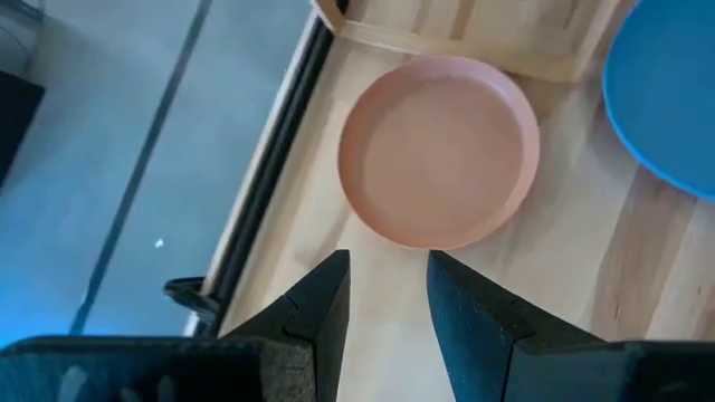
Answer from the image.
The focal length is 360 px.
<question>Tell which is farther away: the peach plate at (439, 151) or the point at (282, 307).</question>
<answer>the peach plate at (439, 151)</answer>
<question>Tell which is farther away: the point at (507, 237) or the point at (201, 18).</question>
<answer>the point at (201, 18)</answer>
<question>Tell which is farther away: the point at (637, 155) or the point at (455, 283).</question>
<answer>the point at (637, 155)</answer>
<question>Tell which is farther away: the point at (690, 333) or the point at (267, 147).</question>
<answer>the point at (267, 147)</answer>
